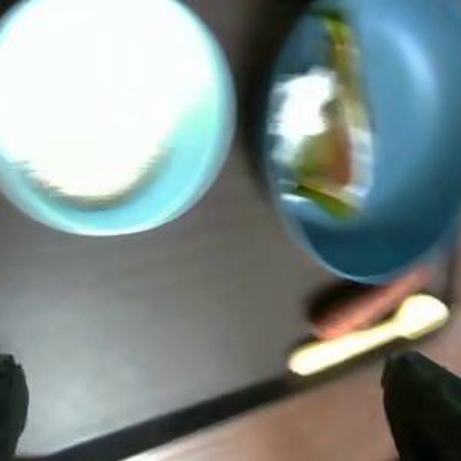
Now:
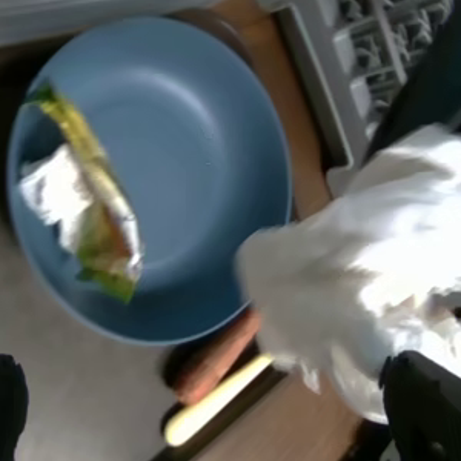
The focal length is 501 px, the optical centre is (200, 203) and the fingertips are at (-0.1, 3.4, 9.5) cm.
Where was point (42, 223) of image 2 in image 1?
[270, 131]
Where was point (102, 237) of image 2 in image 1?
[321, 160]
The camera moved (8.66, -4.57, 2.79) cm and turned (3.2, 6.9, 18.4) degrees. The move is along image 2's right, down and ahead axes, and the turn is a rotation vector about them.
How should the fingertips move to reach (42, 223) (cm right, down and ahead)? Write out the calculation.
In image 1: (270, 131)
Lens distortion: small
With the camera's turn undone = (270, 131) rotated by (-3.2, -6.9, -18.4) degrees = (189, 151)
Shift in x = 189 − 42 = 147 px
Pixels from centre = 189 − 200 = -11 px
Depth = (focal length × move right − pixels from centre × move ahead) / shift = (501 × 8.66 − (-11) × 2.79) / 147 = (4338.66 − (-30.69)) / 147 = 4369.35 / 147 = 29.7 cm
Right of the camera = (x − centre x) × depth / focal length = (42 − 200) × 29.7 / 501 = -9.4 cm
Down from the camera = (y − centre y) × depth / focal length = (223 − 203) × 29.7 / 501 = 1.2 cm
Offset = (right, down, depth) − fingertips = (-9.4, 1.2, 29.7) − (-0.1, 3.4, 9.5) = (-9.3, -2.2, 20.2) cm
Would the fingertips close on that exact spot? no
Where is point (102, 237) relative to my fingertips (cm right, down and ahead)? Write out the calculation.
In image 1: (321, 160)
Lens distortion: small
With the camera's turn undone = (321, 160) rotated by (-3.2, -6.9, -18.4) degrees = (244, 163)
Shift in x = 244 − 102 = 142 px
Pixels from centre = 244 − 200 = 44 px
Depth = (focal length × move right − pixels from centre × move ahead) / shift = (501 × 8.66 − 44 × 2.79) / 142 = (4338.66 − 122.76) / 142 = 4215.9 / 142 = 29.7 cm
Right of the camera = (x − centre x) × depth / focal length = (102 − 200) × 29.7 / 501 = -5.8 cm
Down from the camera = (y − centre y) × depth / focal length = (237 − 203) × 29.7 / 501 = 2.0 cm
Offset = (right, down, depth) − fingertips = (-5.8, 2.0, 29.7) − (-0.1, 3.4, 9.5) = (-5.7, -1.4, 20.2) cm
Would the fingertips close on that exact spot? no
